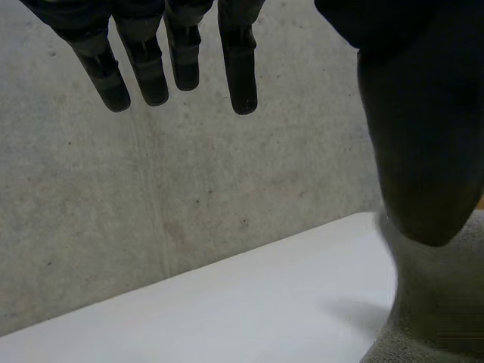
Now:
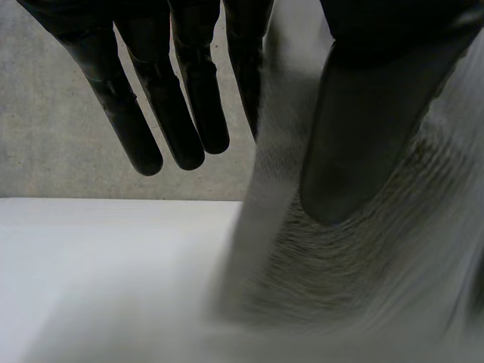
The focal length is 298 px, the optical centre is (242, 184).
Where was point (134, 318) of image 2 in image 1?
out of view
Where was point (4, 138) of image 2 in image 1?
out of view
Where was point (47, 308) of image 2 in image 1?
out of view
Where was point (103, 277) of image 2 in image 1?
out of view
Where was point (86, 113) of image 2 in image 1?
out of view
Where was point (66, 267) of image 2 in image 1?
out of view
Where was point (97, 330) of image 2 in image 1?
out of view
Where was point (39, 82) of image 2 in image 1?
out of view
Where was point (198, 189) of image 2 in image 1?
[88, 292]
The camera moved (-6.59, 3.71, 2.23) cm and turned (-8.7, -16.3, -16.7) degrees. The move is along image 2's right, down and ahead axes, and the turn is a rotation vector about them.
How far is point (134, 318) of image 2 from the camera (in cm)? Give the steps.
Same point in image 1: out of view, so can't triangulate
Depth ≈ 28.5 cm
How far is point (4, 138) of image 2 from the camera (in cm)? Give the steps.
Same point in image 1: out of view, so can't triangulate
Depth ≈ 54.6 cm
